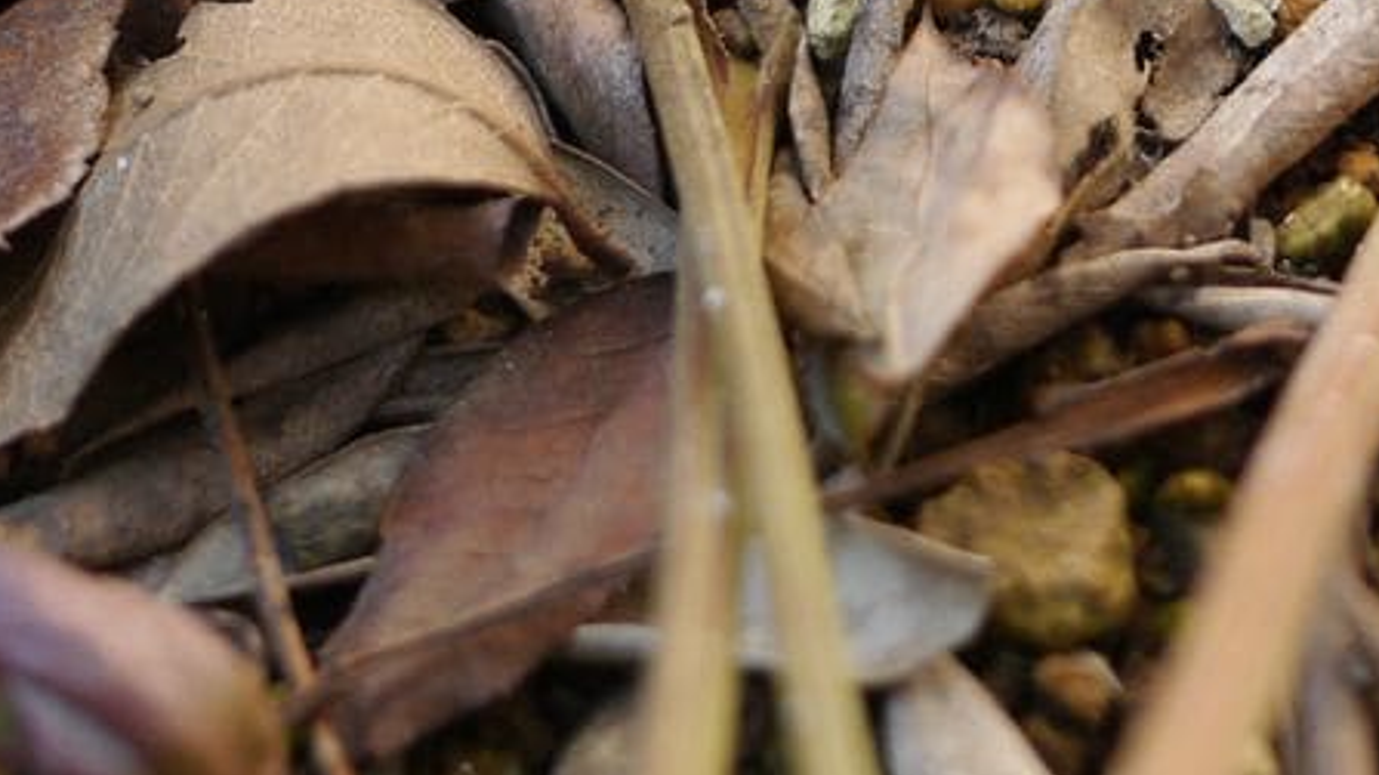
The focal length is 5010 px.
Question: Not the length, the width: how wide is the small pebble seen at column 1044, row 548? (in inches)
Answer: Something like 0.4in.

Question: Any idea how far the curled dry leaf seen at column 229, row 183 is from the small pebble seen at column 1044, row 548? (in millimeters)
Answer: I get 50mm.

